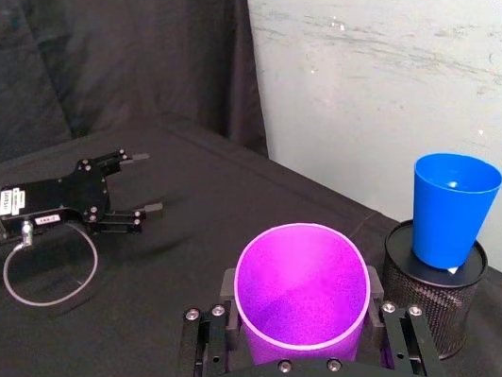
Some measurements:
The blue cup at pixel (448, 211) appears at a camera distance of 11 inches.
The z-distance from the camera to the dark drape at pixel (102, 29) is 30 inches.
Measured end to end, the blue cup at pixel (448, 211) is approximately 4 inches.
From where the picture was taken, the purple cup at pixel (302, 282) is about 7 inches away.
